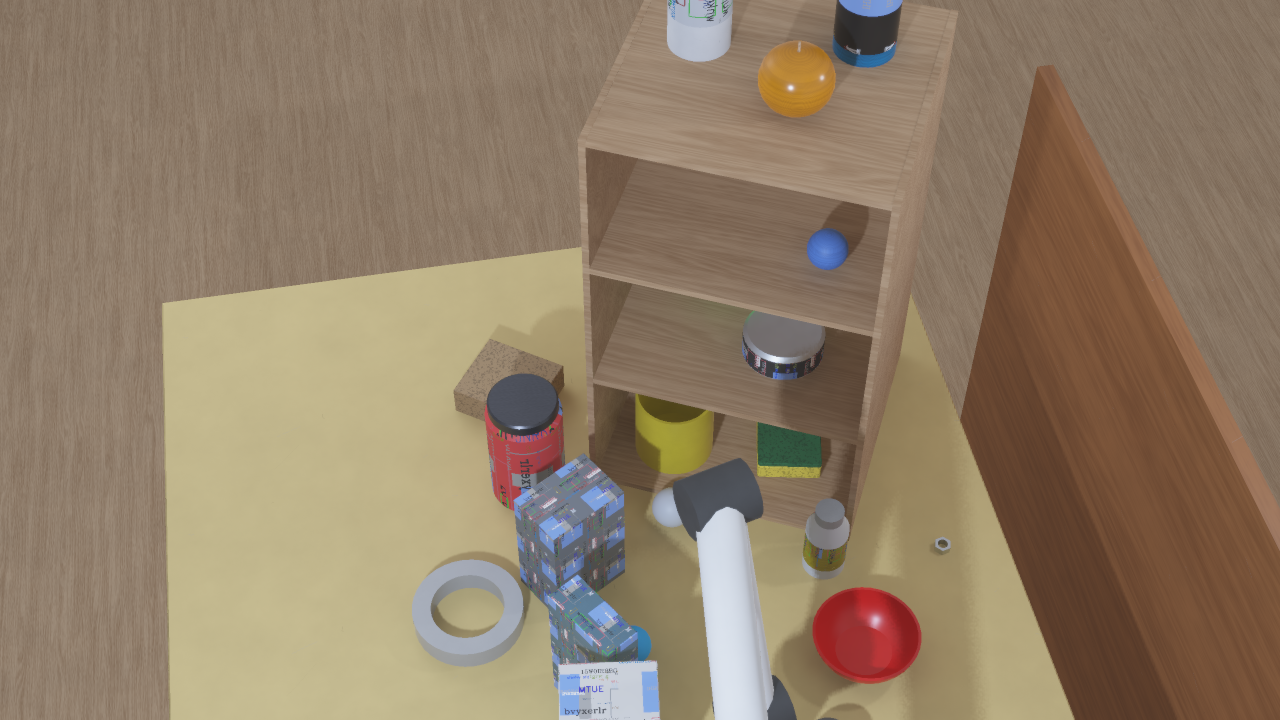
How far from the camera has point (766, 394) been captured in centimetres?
183.2

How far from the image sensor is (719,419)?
6.635 feet

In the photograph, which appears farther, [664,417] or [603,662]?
[664,417]

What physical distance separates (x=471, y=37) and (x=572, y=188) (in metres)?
0.498

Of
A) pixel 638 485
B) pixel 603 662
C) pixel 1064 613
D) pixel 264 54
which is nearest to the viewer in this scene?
pixel 603 662

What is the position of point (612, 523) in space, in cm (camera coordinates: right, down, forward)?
(-2.8, 16.5, 181.1)

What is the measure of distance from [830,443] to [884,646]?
26.3cm

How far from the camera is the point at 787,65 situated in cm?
156.8

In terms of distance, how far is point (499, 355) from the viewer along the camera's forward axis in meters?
2.044

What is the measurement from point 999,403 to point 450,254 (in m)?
1.227

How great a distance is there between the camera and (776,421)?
5.937ft

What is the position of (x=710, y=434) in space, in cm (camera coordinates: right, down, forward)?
(7.7, 8.2, 195.9)

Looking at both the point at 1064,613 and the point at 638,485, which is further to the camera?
the point at 1064,613

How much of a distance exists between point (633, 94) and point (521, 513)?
436mm

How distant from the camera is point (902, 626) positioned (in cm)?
183.3

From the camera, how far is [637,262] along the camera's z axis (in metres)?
1.725

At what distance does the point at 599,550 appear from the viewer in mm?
1828

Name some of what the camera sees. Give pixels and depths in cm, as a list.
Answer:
- can (782, 346): 182.8 cm
